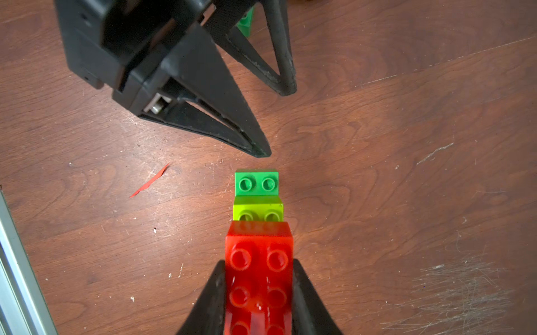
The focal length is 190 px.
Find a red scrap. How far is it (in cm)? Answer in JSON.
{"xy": [157, 176], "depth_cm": 22.7}
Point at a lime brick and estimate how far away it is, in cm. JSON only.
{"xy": [252, 208], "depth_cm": 10.0}
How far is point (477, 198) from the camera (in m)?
0.250
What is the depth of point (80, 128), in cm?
21.7
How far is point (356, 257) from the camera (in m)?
0.251
